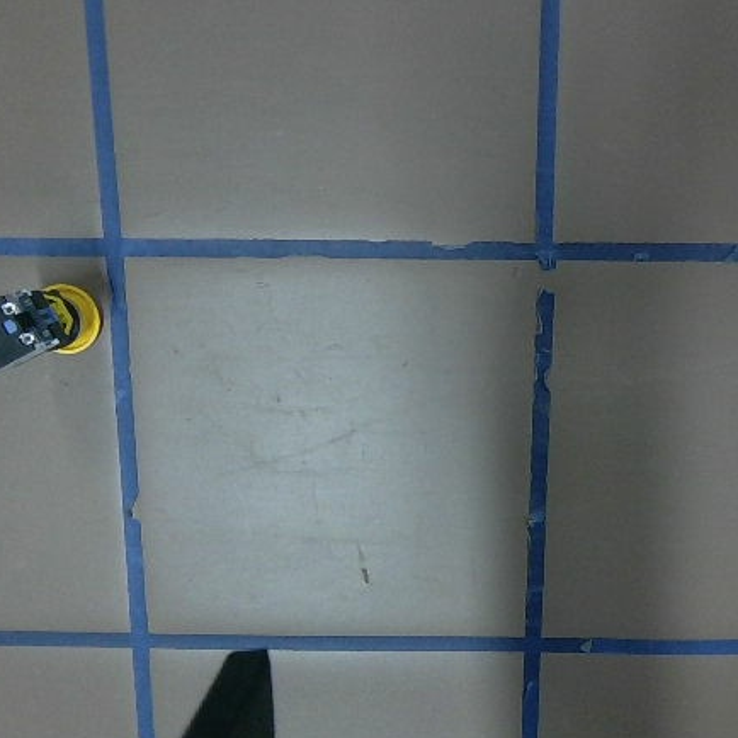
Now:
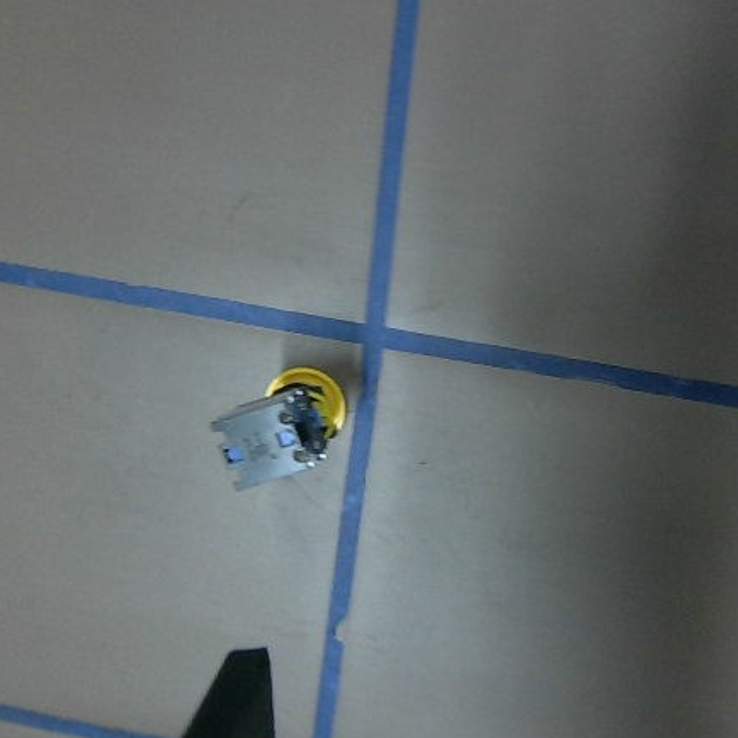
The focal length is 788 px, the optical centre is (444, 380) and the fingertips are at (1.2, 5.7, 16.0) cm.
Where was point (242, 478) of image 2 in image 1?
out of view
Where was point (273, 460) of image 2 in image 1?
[2, 347]
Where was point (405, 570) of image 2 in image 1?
[180, 448]
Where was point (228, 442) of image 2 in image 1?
out of view
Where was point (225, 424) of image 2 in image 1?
out of view
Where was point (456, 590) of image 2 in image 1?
[226, 458]
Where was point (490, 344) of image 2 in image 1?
[214, 238]
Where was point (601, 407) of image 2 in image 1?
[317, 277]
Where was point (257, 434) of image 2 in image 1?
out of view
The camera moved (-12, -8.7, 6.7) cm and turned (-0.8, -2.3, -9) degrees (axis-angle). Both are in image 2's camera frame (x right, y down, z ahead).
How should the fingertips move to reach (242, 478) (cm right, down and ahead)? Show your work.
Match in image 1: out of view, so can't triangulate
Estimated depth ≈ 32.0 cm
Right of the camera = (x - centre x) * depth / focal length = (242 - 444) * 32.0 / 788 = -8.2 cm
Down from the camera = (y - centre y) * depth / focal length = (478 - 380) * 32.0 / 788 = 4.0 cm
From the fingertips = (right, down, depth) - fingertips = (-8.2, 4.0, 32.0) - (1.2, 5.7, 16.0) = (-9.4, -1.7, 16.0) cm
Between the fingers? no
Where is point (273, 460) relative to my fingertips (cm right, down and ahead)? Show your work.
Match in image 1: (2, 347)
Lens distortion: small
With the camera's turn undone = (2, 347) rotated by (0.8, 2.3, 9) degrees = (53, 272)
Shift in x = 53 - 273 = -220 px
Pixels from centre = 53 - 444 = -391 px
Depth = (focal length * move right - pixels from centre * move ahead) / shift = (788 * (-12) - (-391) * 6.7) / (-220) = (-9456 - (-2619.7)) / (-220) = -6836.3 / (-220) = 31.1 cm
Right of the camera = (x - centre x) * depth / focal length = (273 - 444) * 31.1 / 788 = -6.7 cm
Down from the camera = (y - centre y) * depth / focal length = (460 - 380) * 31.1 / 788 = 3.2 cm
From the fingertips = (right, down, depth) - fingertips = (-6.7, 3.2, 31.1) - (1.2, 5.7, 16.0) = (-7.9, -2.5, 15.1) cm
Between the fingers? no
